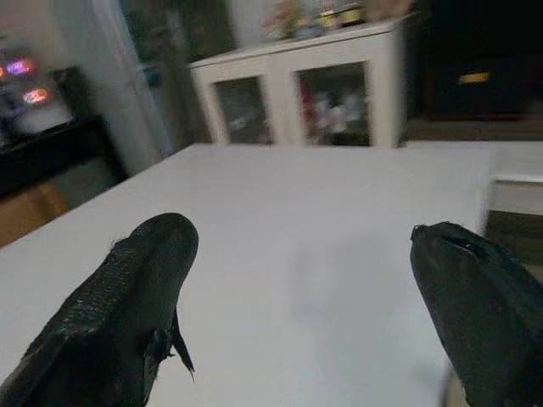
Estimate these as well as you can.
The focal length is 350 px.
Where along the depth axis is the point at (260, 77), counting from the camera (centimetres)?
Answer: Roughly 114.7 cm
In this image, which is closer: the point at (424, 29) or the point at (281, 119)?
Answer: The point at (424, 29)
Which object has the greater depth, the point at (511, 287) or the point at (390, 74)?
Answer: The point at (390, 74)
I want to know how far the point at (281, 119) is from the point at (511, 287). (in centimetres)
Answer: Roughly 116.1 cm
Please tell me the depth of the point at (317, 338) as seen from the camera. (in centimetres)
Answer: Roughly 35.7 cm
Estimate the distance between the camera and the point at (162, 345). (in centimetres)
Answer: Roughly 7.6 cm
